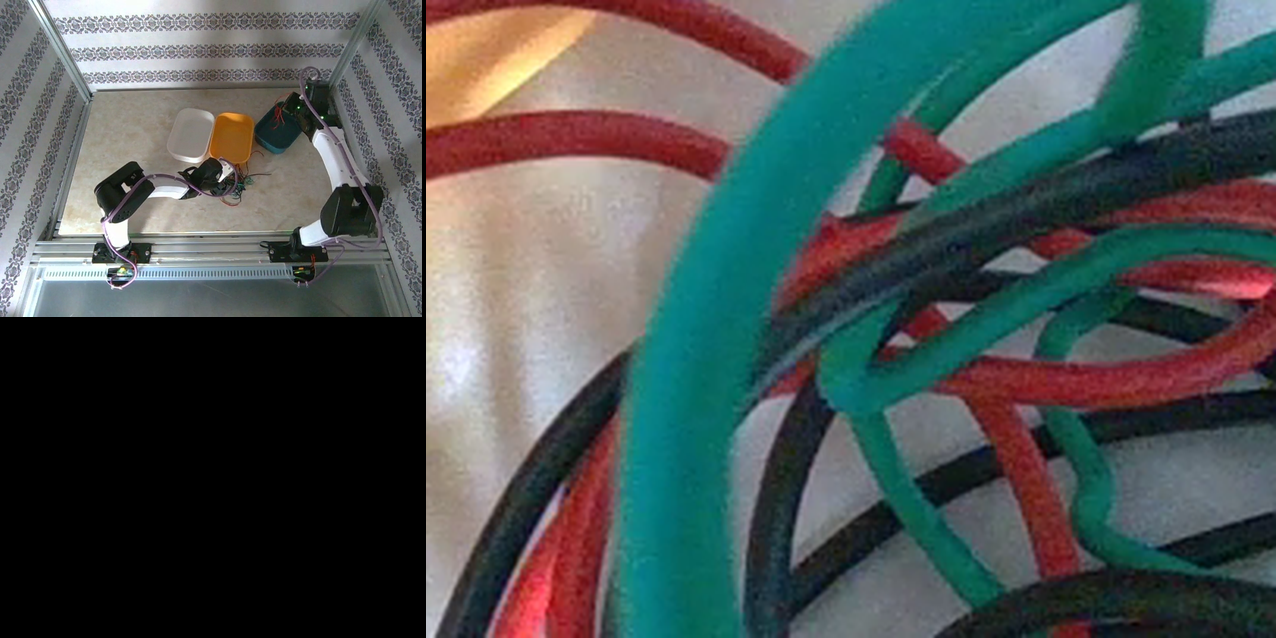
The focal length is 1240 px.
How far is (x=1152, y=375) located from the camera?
0.096 meters

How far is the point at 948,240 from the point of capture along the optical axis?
0.258 ft

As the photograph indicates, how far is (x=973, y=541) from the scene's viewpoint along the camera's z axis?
0.110 meters

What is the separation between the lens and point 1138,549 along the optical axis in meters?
0.106

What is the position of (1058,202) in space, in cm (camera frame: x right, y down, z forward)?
(1.3, -0.7, 7.9)

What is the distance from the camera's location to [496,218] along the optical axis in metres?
0.118

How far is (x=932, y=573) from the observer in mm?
109

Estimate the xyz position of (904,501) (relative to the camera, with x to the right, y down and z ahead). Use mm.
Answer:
(4, 16, 106)

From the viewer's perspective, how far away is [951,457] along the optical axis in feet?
0.369

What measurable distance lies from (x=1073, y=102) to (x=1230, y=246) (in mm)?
38

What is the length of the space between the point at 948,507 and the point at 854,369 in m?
0.023

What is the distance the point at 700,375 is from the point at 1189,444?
0.264 feet

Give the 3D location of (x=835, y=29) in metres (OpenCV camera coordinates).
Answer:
(-0.002, -0.029, 0.129)

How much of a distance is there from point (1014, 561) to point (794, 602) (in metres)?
0.020

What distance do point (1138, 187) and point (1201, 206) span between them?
0.047ft

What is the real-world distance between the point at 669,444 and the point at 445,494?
0.234ft

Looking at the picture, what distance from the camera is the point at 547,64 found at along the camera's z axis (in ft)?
0.406

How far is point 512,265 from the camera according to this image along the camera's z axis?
116mm
